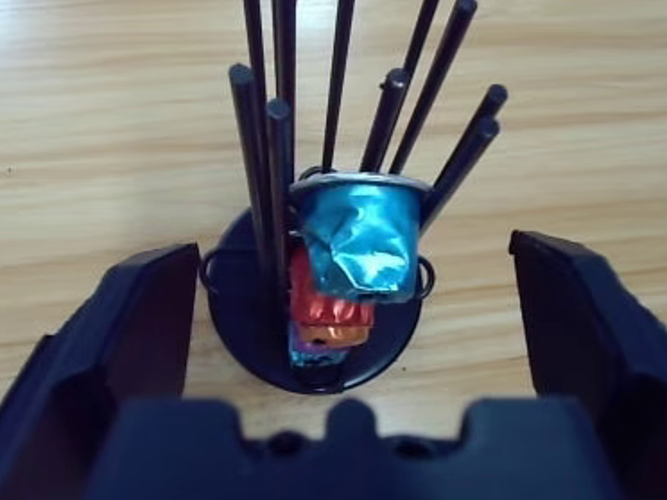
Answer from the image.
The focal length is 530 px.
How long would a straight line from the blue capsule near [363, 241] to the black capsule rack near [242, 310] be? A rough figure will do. The distance is about 7 inches.
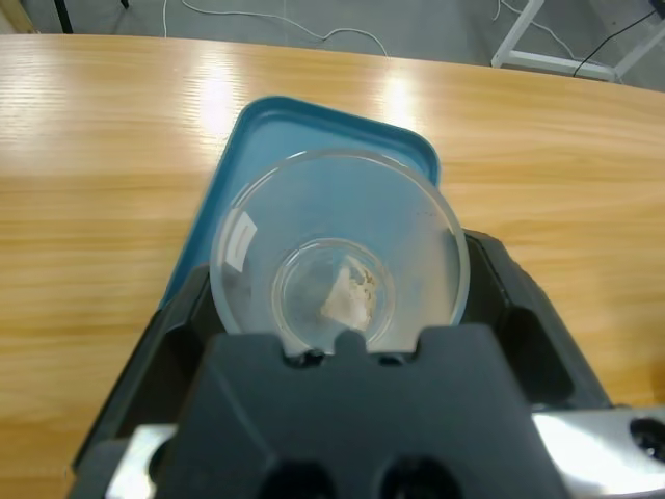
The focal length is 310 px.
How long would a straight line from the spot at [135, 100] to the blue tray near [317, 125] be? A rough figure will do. The distance is about 6 inches.
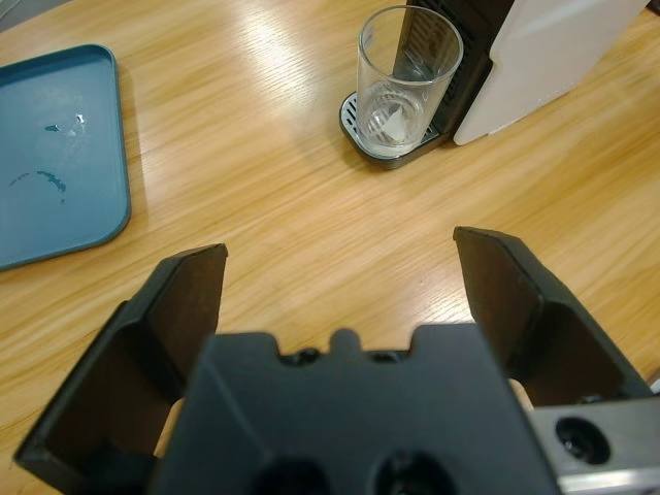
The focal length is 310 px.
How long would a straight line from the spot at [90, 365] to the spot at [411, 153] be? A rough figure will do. The distance is about 11 inches.
